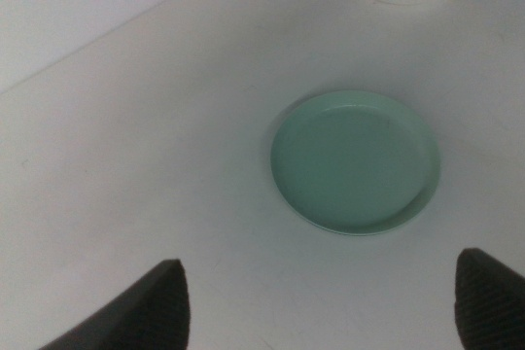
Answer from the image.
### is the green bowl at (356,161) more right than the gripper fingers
Yes

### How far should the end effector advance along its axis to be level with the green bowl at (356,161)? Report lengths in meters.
About 0.370 meters

